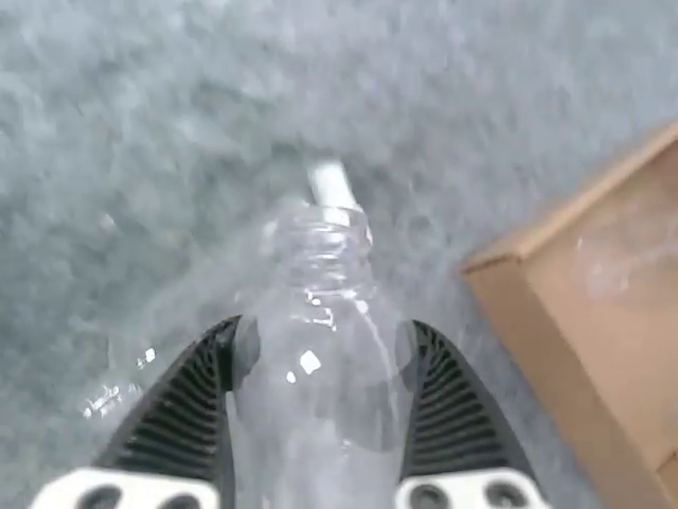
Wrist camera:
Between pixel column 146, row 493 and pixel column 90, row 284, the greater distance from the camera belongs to pixel column 90, row 284.
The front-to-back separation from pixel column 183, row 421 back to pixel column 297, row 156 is 15.0 centimetres.
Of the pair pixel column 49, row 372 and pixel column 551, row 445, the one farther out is pixel column 551, row 445.
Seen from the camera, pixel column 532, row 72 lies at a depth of 31.6 centimetres.
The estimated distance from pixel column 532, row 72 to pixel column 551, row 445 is 23.0 centimetres.
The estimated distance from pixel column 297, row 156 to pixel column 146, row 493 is 18.9 centimetres.
